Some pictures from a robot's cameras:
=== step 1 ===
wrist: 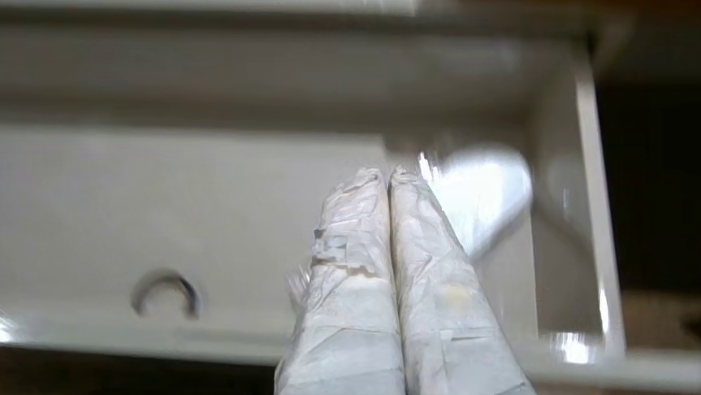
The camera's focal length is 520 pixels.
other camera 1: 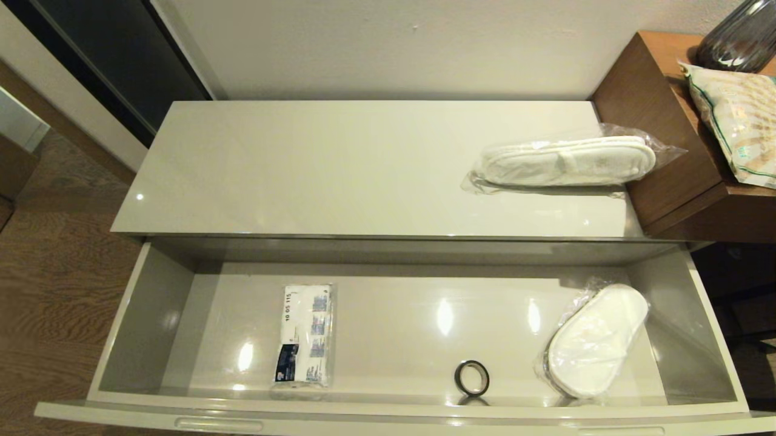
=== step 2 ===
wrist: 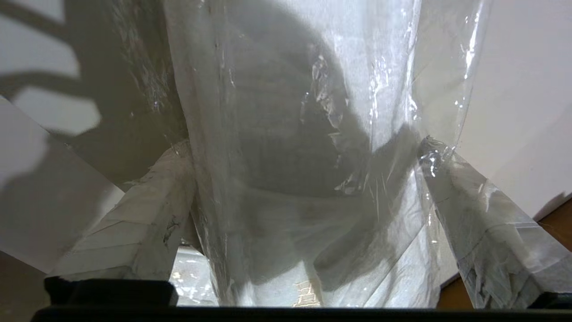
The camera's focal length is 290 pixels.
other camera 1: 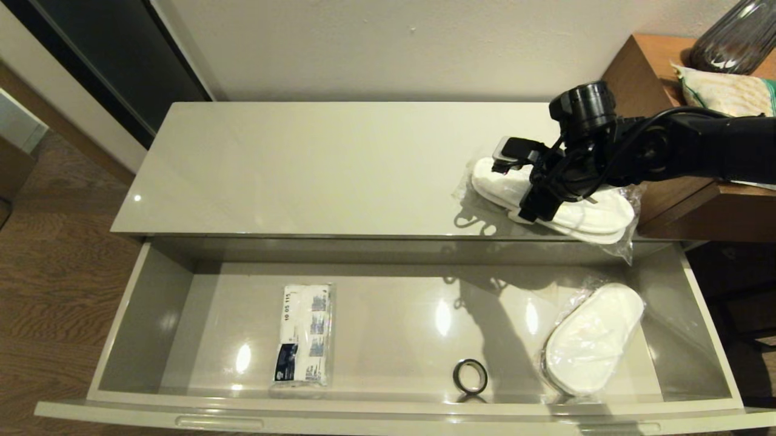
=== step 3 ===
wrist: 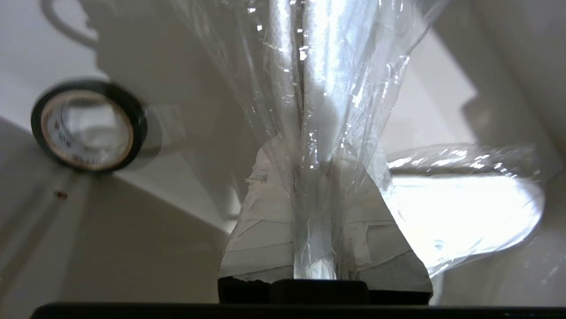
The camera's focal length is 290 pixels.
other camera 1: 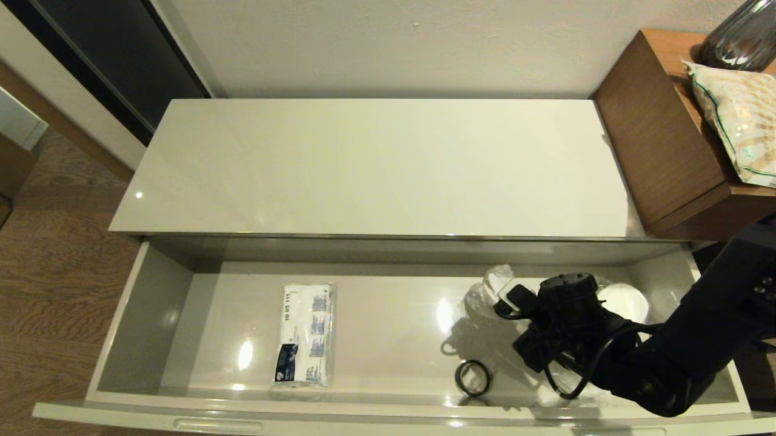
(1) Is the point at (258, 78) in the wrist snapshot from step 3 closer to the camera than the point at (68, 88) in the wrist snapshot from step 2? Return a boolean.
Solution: true
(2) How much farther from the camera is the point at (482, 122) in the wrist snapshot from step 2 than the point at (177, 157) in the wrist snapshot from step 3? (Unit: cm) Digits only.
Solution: 15.0
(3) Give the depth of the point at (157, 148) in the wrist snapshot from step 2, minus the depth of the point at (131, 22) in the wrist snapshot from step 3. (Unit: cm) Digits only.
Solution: 10.3
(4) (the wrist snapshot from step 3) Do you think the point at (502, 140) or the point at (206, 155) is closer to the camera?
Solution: point at (206, 155)
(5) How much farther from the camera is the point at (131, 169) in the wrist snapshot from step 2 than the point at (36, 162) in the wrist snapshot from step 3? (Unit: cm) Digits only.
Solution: 10.3
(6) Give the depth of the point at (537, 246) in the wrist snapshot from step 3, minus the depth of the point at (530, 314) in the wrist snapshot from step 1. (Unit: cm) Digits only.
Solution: -25.0
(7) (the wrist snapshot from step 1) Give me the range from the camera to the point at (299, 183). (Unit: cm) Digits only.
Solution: 60.3
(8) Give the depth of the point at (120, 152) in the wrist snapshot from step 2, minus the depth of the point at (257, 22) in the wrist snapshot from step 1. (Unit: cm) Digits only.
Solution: -20.2
